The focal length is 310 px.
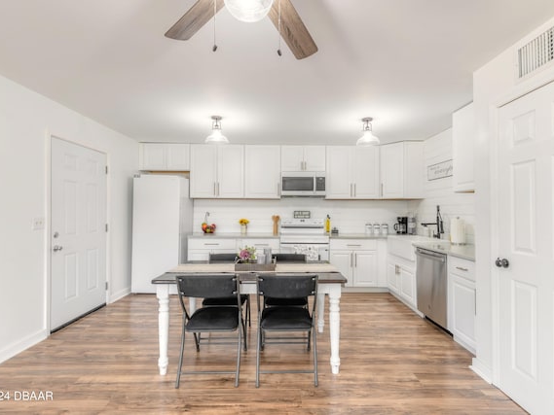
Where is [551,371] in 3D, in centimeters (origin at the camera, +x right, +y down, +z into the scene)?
(158, 95, 175)

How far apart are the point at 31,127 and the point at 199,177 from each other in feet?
7.72

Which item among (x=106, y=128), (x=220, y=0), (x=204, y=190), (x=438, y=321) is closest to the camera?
(x=220, y=0)

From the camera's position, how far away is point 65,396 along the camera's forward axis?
2183 mm

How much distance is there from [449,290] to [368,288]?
1828 millimetres

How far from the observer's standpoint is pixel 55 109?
329 cm

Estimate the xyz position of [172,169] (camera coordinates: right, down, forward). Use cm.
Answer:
(-167, -61, 510)

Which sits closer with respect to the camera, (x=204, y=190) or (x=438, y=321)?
(x=438, y=321)

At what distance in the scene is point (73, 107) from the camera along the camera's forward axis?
3.44m

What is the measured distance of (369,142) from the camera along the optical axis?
337 cm

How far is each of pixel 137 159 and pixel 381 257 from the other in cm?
410

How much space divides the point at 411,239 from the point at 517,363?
220 cm

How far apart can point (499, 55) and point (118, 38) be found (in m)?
2.60

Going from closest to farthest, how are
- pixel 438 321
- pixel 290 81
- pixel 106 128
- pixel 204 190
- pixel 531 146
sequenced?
pixel 531 146 → pixel 290 81 → pixel 438 321 → pixel 106 128 → pixel 204 190

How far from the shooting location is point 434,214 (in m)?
4.43

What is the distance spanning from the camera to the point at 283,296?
2251mm

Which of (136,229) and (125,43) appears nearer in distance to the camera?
(125,43)

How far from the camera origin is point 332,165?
5.05 meters

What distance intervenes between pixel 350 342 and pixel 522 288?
1539 millimetres

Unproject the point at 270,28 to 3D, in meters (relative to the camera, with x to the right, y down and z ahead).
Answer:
(-0.04, -1.10, 1.93)

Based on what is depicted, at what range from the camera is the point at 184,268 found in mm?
2723

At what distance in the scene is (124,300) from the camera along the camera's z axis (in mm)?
4398
